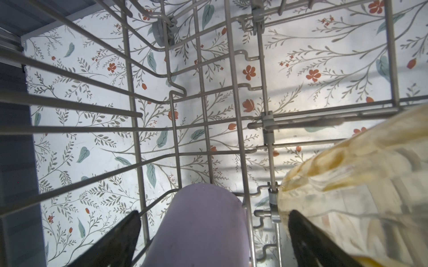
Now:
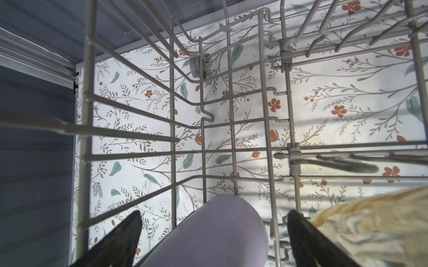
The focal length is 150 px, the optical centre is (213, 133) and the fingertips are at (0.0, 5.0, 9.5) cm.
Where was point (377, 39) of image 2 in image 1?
out of view
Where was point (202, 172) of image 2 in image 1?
[175, 150]
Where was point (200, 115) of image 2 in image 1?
[170, 89]
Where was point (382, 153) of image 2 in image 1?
[351, 114]
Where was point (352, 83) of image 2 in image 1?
[327, 44]
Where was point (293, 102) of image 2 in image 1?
[266, 67]
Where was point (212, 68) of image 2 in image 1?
[181, 34]
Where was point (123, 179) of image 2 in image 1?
[93, 165]
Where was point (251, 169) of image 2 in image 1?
[227, 142]
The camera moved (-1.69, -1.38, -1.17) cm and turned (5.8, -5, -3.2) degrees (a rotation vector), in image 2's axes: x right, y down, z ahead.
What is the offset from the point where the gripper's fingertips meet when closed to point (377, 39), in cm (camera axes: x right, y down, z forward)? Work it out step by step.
In image 1: out of view, so can't triangulate
Depth by eye ≈ 17.1 cm
Right of the camera ≈ 18.7 cm
Down from the camera ≈ -10.1 cm
Offset = (right, down, depth) - fingertips = (18.7, -10.1, 17.1) - (0.0, 5.0, 9.5) = (18.7, -15.1, 7.6) cm
Would closing now pinch that exact spot? no
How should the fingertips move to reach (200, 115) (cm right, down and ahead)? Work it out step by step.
In image 1: (170, 89)
Lens distortion: small, but non-square pixels can throw off triangulation
Depth by eye ≈ 23.6 cm
Right of the camera ≈ -2.1 cm
Down from the camera ≈ -2.6 cm
Offset = (right, down, depth) - fingertips = (-2.1, -2.6, 23.6) - (0.0, 5.0, 9.5) = (-2.1, -7.6, 14.1) cm
Would closing now pinch that exact spot? no
